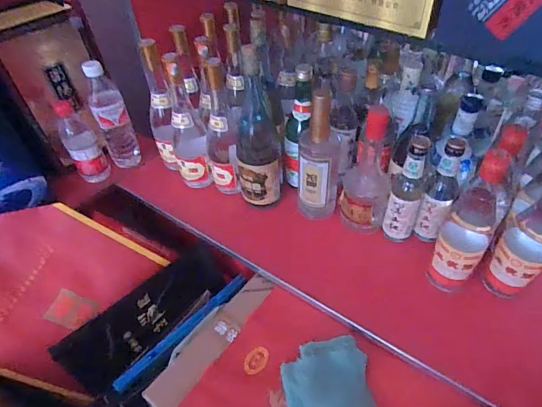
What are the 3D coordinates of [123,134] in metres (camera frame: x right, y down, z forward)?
(-0.310, -0.146, 0.845)

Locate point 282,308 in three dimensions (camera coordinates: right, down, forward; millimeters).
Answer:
(20, 169, 624)

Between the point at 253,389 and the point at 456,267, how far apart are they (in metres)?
0.355

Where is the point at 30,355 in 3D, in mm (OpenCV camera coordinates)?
(-422, 269, 718)

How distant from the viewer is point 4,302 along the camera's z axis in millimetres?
680

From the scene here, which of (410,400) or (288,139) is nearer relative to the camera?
(410,400)

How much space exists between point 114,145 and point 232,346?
1.655ft

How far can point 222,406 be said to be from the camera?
0.554m

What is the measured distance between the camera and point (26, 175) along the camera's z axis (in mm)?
787

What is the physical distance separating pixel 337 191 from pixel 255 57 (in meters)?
0.284

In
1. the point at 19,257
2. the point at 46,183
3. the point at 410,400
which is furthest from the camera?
the point at 46,183

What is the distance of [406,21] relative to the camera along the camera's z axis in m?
0.421

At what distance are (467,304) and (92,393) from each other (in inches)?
26.35

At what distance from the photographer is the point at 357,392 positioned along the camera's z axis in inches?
20.64

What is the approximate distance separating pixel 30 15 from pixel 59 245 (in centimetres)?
43.9

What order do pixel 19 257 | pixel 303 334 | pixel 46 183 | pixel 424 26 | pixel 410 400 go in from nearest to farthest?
pixel 424 26, pixel 410 400, pixel 303 334, pixel 19 257, pixel 46 183

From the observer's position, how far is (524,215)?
53.7cm

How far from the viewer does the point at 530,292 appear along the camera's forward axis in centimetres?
57.1

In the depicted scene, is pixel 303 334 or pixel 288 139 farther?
pixel 288 139

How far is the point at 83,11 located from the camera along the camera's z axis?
31.24 inches

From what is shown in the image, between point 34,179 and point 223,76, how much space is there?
41.4 centimetres

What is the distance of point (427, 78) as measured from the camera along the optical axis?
740 millimetres
